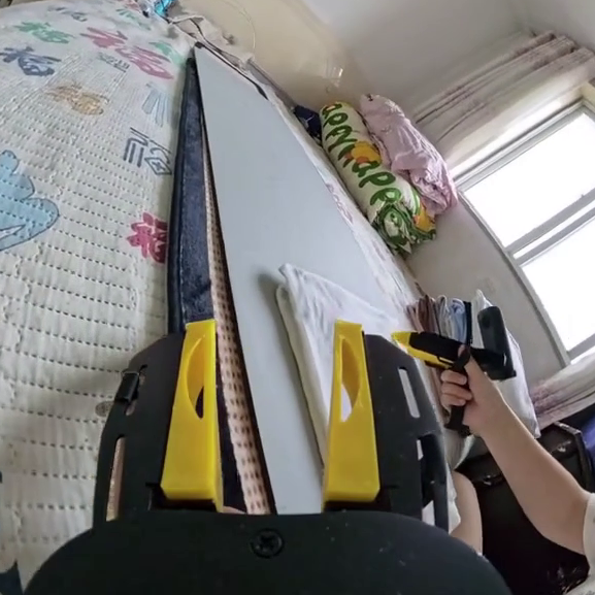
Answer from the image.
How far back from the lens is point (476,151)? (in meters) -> 2.631 meters
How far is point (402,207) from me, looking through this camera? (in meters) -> 2.291 meters
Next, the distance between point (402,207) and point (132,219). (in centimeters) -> 233.9 centimeters
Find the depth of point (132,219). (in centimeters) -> 32.0 centimeters
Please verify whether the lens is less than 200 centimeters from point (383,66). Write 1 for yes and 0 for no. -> 0
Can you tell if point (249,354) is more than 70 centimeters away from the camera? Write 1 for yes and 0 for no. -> 0
